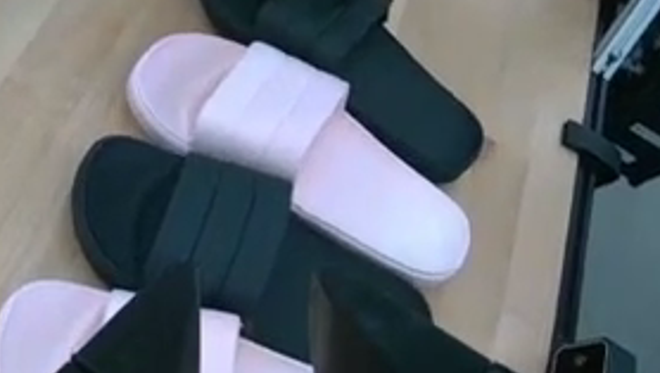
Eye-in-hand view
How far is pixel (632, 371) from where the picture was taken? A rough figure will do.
About 54 cm.
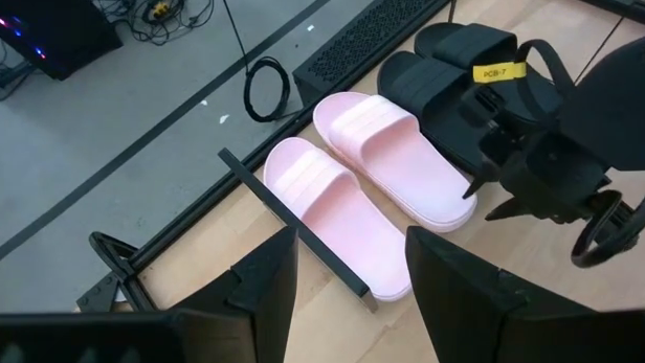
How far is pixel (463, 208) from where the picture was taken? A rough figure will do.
About 39 cm.
